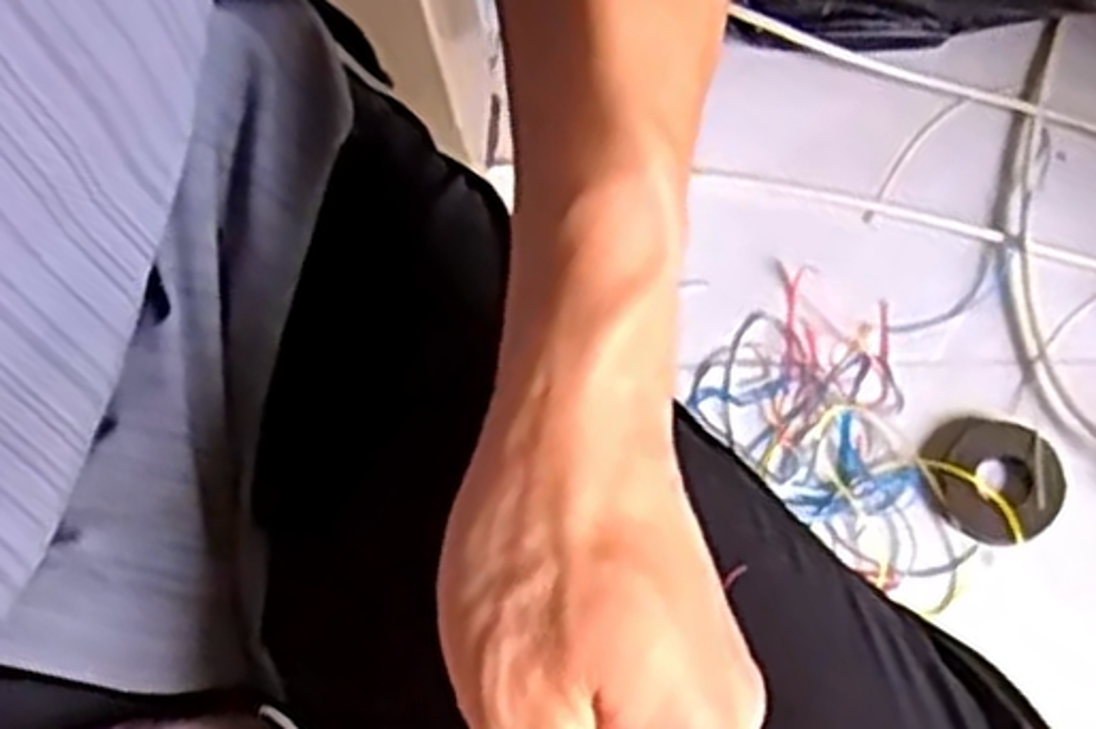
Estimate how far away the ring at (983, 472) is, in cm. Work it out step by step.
Opposite edges: (922, 478), (1065, 478)
Actual size ~ 8.1 cm
Apparent size = 1065 - 922 = 143 px
Focal length ~ 1460 px
Depth = focal length * actual size / apparent size = 1460 * 8.1 / 143 = 82.7 cm
